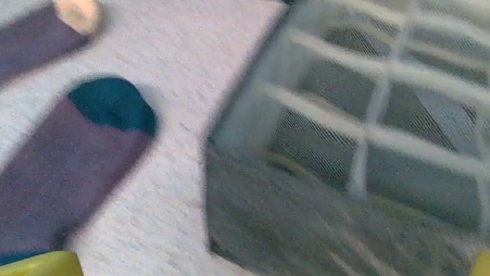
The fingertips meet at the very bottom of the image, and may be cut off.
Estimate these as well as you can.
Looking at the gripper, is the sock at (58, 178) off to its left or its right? left
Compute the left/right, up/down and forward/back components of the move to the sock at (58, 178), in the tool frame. left 150 millimeters, down 99 millimeters, forward 177 millimeters
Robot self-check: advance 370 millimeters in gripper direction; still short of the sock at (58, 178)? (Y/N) N
